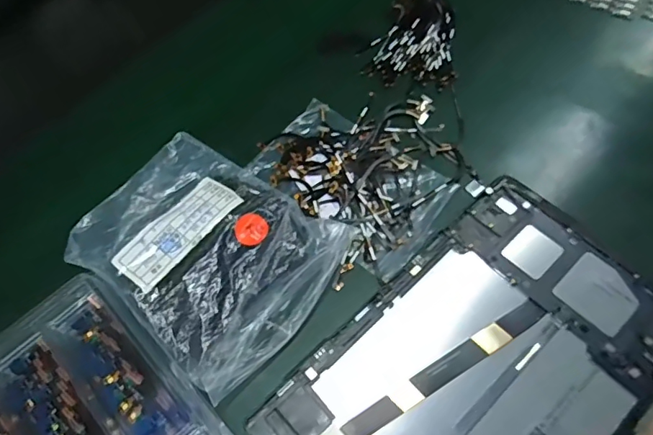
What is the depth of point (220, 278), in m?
0.337
